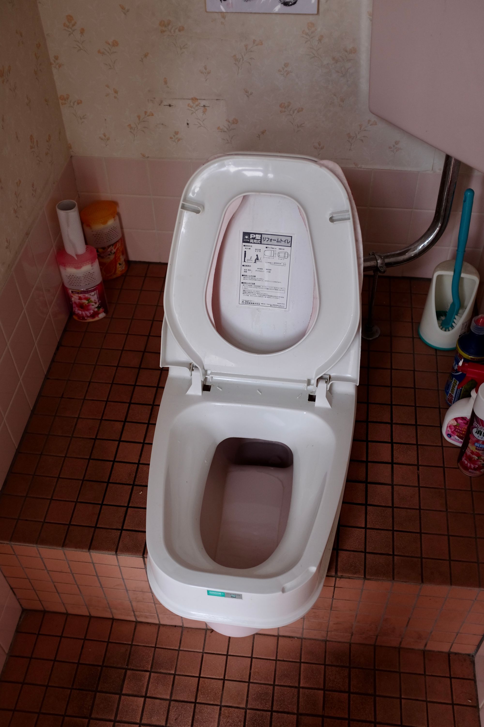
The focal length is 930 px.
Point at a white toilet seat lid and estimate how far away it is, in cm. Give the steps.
Pixel: (325, 254)
Opposite edges: (260, 156), (268, 379)
Size in pixels = sqrt((268 - 260)^2 + (379 - 156)^2) = 223 px
Actual size ≈ 37.1 cm
Distance from the camera = focal length * actual size / size in pixels = 930 * 37.1 / 223 = 154.7 cm
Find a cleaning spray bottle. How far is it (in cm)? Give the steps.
Pixel: (80, 267)
Opposite edges: (64, 201), (91, 320)
Size in pixels = sqrt((91 - 64)^2 + (320 - 201)^2) = 122 px
Actual size ≈ 25.5 cm
Distance from the camera = focal length * actual size / size in pixels = 930 * 25.5 / 122 = 194.4 cm
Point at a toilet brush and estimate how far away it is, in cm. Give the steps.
Pixel: (462, 241)
Opposite edges: (448, 330), (469, 189)
Size in pixels = sqrt((469 - 448)^2 + (330 - 189)^2) = 143 px
Actual size ≈ 28.5 cm
Distance from the camera = focal length * actual size / size in pixels = 930 * 28.5 / 143 = 185.3 cm
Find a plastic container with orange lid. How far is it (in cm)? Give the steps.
Pixel: (105, 237)
Opposite edges: (96, 202), (116, 277)
Size in pixels = sqrt((116 - 96)^2 + (277 - 202)^2) = 78 px
Actual size ≈ 16.9 cm
Distance from the camera = focal length * actual size / size in pixels = 930 * 16.9 / 78 = 201.5 cm
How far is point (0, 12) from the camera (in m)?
1.667
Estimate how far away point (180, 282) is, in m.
1.592
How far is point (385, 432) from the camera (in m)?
1.833
